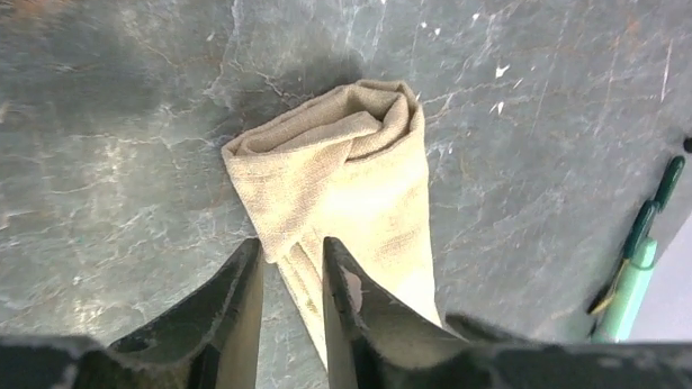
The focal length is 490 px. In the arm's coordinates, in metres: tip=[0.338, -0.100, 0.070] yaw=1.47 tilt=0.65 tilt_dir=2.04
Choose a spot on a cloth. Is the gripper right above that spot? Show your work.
Cloth: at (326, 168)
Going straight down, the gripper lands at: (206, 163)
Gap right in the image ≈ 0.038 m
Gap up in the image ≈ 0.001 m
Image right, in the arm's axes = (cos(yaw), sin(yaw)) = (cos(1.47), sin(1.47)) = (0.101, 0.995)
Image up, in the arm's axes = (-sin(yaw), cos(yaw)) = (-0.995, 0.101)
Move = gap right × image right + gap up × image up = 0.038 × (0.101, 0.995) + 0.001 × (-0.995, 0.101) = (0.003, 0.038) m
Target = tip + move = (0.338, -0.100) + (0.003, 0.038) = (0.341, -0.062) m
Distance to move = √(0.003² + 0.038²) = 0.038 m
Lined up (within 0.02 m)? 0.038 ≥ 0.02, so no
